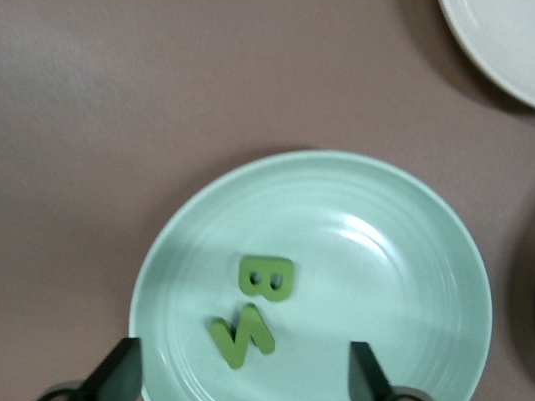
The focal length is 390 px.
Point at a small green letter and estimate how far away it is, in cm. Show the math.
Location: (263, 276)
Edges: (239, 277), (293, 280)
Apparent size = sqrt((293 - 239)**2 + (280 - 277)**2) = 54 px
Physical size ~ 3.1 cm
Distance from the camera = focal length * physical size / apparent size = 390 * 3.1 / 54 = 22.4 cm
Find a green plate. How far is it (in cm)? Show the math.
Location: (390, 272)
Edges: (132, 301), (490, 301)
Apparent size = 490 - 132 = 358 px
Physical size ~ 19.2 cm
Distance from the camera = focal length * physical size / apparent size = 390 * 19.2 / 358 = 20.9 cm
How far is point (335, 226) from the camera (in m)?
0.220
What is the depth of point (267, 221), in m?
0.216
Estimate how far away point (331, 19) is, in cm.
20.9
